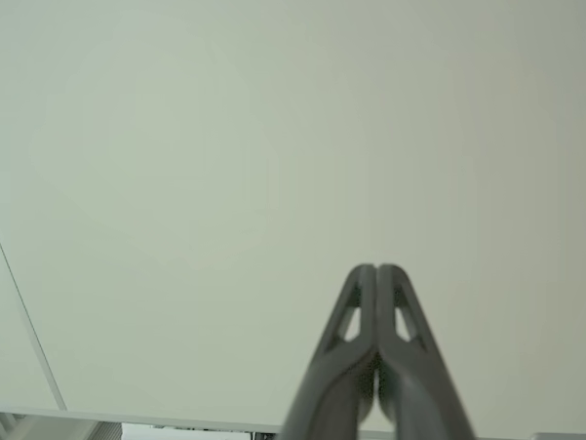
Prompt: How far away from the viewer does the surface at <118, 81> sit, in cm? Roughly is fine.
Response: I'd estimate 75 centimetres.

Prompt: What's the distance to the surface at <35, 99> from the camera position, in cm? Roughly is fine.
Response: Around 79 centimetres.

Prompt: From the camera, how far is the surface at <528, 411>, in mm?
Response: It's roughly 866 millimetres from the lens.

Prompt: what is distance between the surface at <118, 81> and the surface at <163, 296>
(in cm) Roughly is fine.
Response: The distance is about 37 centimetres.

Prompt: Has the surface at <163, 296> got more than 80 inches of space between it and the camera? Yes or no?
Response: no

